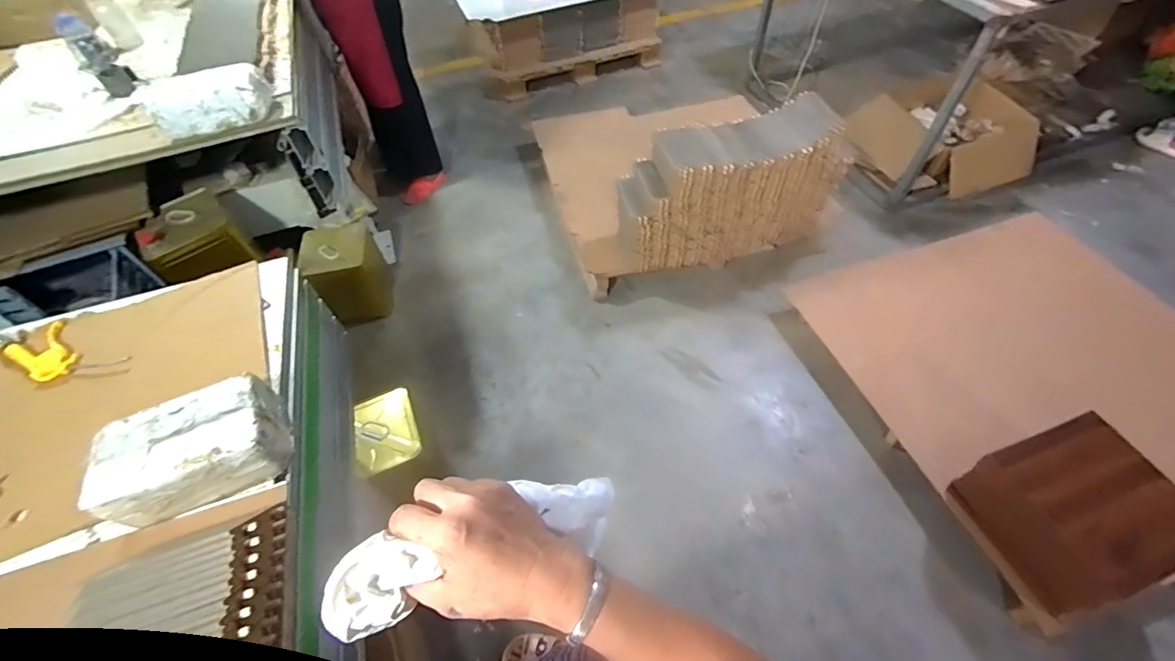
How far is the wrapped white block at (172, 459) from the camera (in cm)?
67.6
